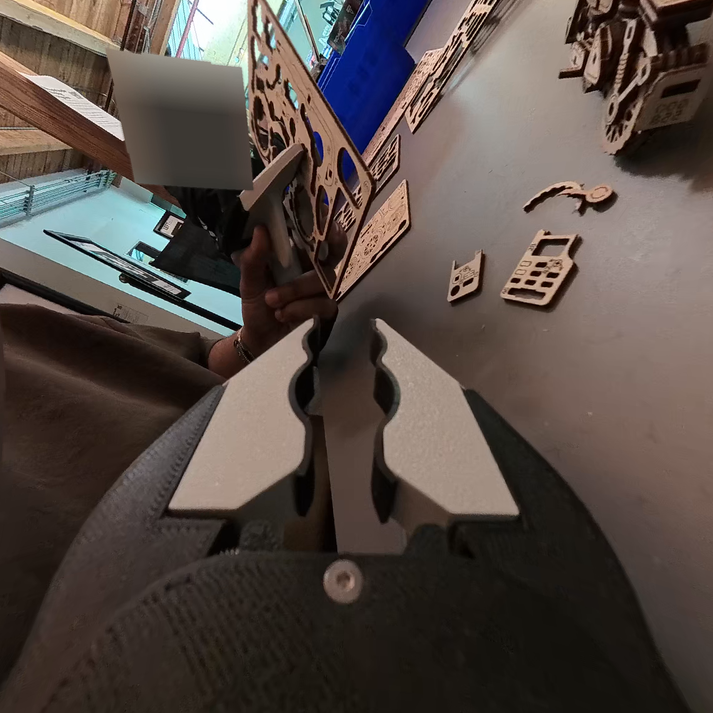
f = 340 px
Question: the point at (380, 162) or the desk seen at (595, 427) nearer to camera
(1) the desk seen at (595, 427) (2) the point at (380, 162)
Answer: (1) the desk seen at (595, 427)

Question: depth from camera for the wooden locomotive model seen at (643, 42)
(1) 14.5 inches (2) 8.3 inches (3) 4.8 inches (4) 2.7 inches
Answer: (3) 4.8 inches

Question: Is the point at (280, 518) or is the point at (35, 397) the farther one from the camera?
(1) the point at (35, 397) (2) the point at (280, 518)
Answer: (1) the point at (35, 397)

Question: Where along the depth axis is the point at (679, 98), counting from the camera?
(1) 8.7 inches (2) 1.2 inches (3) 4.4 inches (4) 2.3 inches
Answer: (3) 4.4 inches

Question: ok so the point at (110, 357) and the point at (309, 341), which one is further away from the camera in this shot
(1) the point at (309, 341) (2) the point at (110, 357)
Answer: (2) the point at (110, 357)

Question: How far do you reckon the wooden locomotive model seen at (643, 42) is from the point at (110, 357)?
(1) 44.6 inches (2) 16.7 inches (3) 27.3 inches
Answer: (2) 16.7 inches

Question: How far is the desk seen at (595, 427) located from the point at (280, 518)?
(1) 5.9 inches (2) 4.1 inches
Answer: (2) 4.1 inches

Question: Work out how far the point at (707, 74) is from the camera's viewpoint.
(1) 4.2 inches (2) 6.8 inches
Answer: (1) 4.2 inches

